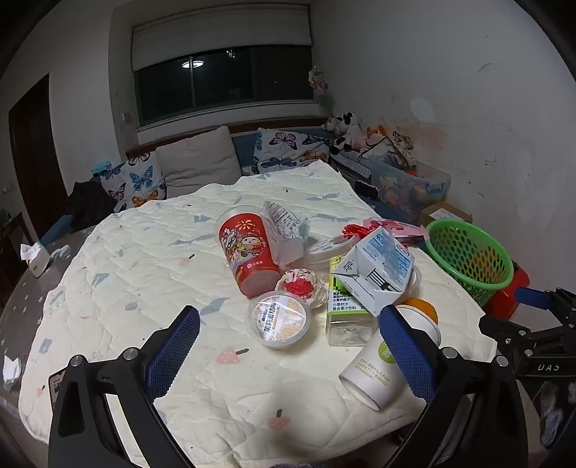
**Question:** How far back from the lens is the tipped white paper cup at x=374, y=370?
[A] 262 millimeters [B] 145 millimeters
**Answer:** [B] 145 millimeters

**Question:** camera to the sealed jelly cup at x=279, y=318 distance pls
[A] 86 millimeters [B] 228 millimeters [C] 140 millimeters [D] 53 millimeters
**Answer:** [B] 228 millimeters

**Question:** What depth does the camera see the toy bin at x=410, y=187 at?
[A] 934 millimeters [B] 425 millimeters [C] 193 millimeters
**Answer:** [A] 934 millimeters

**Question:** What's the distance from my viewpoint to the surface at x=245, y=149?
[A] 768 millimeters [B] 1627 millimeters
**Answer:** [B] 1627 millimeters

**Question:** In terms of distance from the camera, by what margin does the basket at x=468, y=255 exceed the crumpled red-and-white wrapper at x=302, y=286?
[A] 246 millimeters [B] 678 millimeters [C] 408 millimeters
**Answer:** [A] 246 millimeters

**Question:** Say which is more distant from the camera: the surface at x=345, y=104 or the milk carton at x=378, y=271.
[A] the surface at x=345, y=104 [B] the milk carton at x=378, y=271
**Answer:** [A] the surface at x=345, y=104

